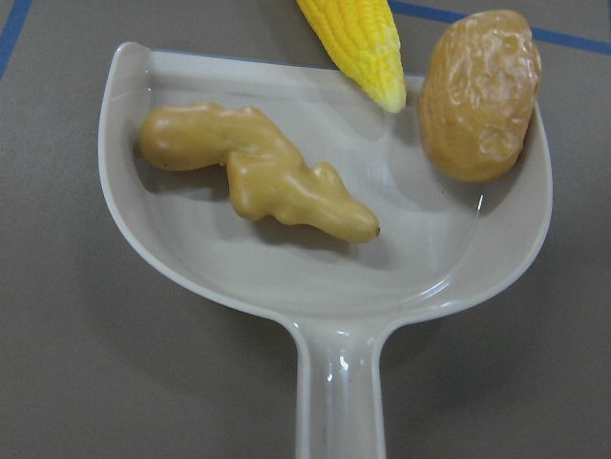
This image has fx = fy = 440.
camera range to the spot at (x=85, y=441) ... 20.8 cm
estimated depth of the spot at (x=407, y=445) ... 22.1 cm
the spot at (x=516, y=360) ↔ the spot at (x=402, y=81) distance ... 16.5 cm
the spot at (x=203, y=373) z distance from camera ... 22.1 cm
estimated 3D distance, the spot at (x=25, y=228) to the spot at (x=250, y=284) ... 12.2 cm
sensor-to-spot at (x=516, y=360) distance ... 23.9 cm
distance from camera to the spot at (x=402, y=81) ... 25.0 cm
